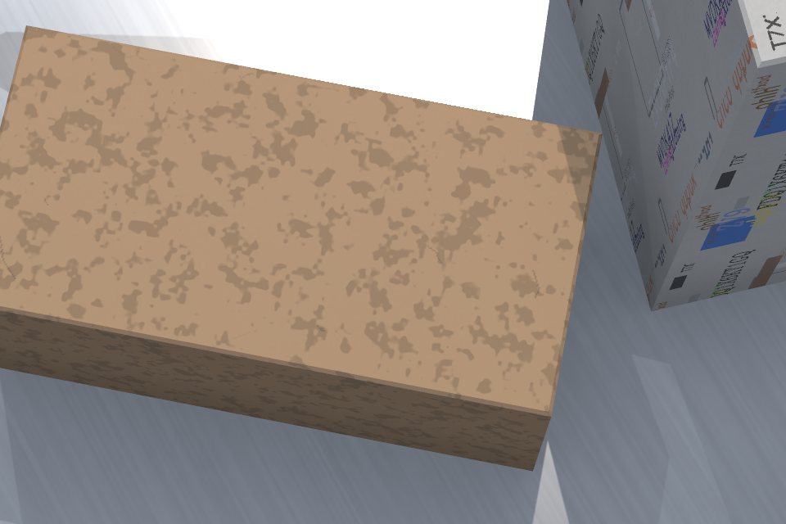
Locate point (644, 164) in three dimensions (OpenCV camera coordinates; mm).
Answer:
(57, -22, 550)

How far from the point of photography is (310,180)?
528mm

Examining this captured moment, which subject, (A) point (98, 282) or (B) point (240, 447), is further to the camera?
(B) point (240, 447)

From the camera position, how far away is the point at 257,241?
20.63 inches

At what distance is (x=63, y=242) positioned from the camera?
20.62 inches

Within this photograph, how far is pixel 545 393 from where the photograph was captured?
515 mm

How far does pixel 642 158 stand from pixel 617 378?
0.196 ft

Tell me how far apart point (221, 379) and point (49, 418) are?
56 mm

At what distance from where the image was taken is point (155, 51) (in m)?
0.536

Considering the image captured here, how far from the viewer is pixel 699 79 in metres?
0.472

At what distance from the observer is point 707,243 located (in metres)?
0.534

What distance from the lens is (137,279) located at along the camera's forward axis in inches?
20.53

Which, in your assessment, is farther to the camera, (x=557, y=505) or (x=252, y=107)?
(x=557, y=505)

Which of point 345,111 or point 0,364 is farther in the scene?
point 0,364

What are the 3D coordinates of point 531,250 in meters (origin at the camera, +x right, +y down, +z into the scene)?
(0.030, -0.002, 0.524)

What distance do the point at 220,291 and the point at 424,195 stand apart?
49 millimetres

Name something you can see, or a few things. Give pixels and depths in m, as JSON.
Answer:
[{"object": "box", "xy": [288, 246], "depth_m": 0.524}]

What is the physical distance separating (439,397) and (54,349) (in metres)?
0.092
